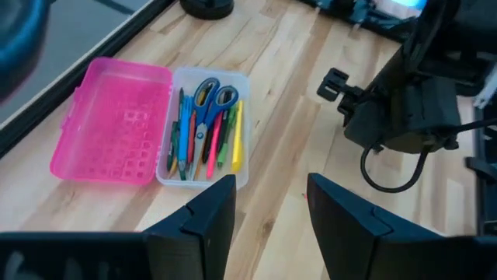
**I wonder which is closer to the gripper fingertips, the blue-handled scissors at pixel (207, 108) or the pink pencil at pixel (211, 162).**
The pink pencil.

